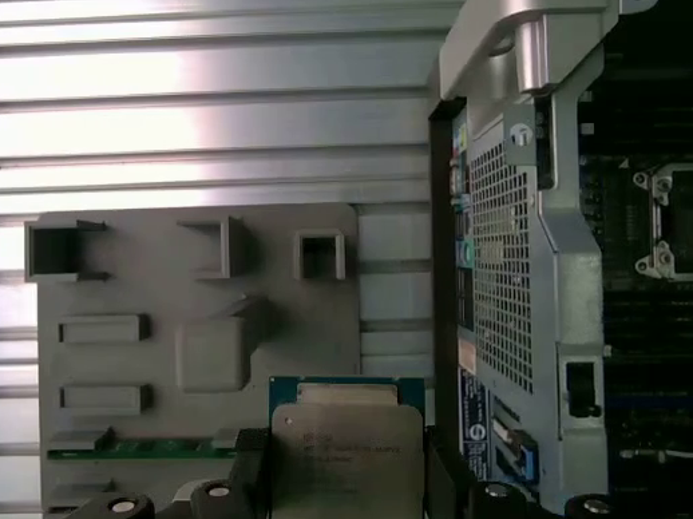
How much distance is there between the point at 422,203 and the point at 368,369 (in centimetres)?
11.8

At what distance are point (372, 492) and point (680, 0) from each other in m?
0.223

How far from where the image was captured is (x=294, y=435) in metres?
0.151

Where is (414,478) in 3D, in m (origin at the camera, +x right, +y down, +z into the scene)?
(0.019, 0.061, 0.151)

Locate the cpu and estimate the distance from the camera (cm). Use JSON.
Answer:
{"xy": [344, 458], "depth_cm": 15.1}

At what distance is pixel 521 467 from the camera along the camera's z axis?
0.751ft

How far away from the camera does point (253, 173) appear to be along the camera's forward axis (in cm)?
36.0

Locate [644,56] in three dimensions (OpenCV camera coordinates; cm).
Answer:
(17.0, -11.6, 30.8)

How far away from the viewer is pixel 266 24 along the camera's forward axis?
35.9 cm

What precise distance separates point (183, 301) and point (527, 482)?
0.764ft

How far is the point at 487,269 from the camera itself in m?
0.281

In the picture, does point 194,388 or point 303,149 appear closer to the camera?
point 194,388

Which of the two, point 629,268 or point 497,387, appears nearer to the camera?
point 497,387

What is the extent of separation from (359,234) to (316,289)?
0.155ft

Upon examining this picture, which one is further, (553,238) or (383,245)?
(383,245)

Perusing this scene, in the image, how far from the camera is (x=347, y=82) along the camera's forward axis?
361 millimetres

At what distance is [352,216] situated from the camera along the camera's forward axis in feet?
1.174

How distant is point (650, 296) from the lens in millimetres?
348

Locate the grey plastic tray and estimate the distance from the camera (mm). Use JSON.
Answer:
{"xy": [157, 290], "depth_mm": 352}
